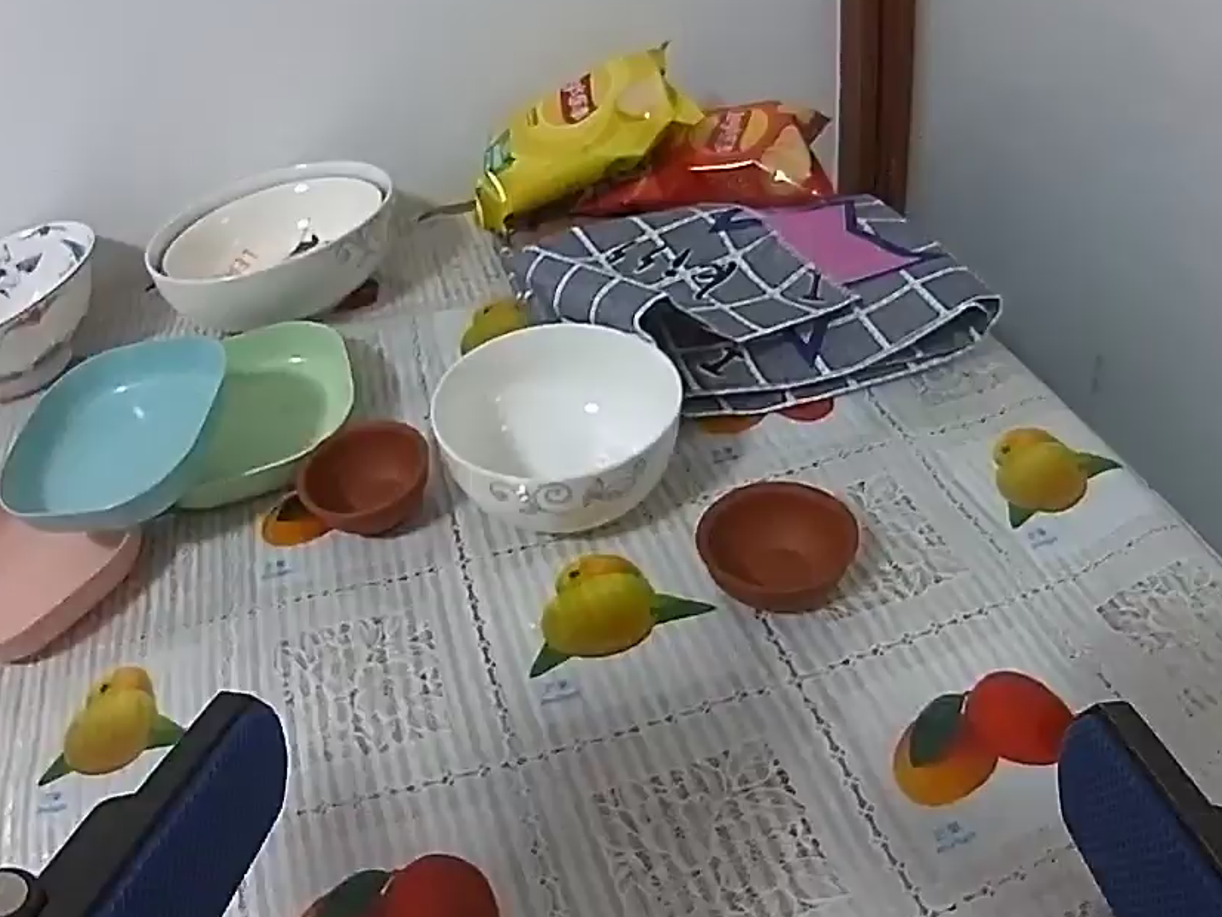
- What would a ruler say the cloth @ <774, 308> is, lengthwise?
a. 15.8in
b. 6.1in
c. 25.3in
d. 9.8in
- d. 9.8in
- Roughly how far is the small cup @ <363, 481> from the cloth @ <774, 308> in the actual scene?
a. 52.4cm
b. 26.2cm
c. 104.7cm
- b. 26.2cm
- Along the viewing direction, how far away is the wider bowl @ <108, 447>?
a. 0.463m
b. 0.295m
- a. 0.463m
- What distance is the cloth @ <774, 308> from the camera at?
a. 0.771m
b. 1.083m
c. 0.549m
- c. 0.549m
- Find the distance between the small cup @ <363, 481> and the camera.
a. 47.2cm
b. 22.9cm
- a. 47.2cm
